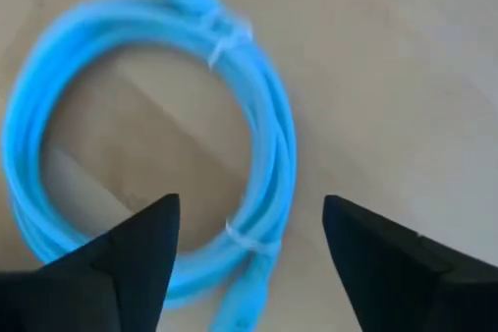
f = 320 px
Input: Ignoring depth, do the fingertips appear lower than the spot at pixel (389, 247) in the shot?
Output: No.
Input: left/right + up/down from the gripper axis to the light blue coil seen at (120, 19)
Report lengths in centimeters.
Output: It's 5.2 centimeters left and 6.2 centimeters up.
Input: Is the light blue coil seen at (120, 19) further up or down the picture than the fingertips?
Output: The light blue coil seen at (120, 19) is further up in the picture.
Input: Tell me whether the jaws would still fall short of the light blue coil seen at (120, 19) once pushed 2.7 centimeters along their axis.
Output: Yes
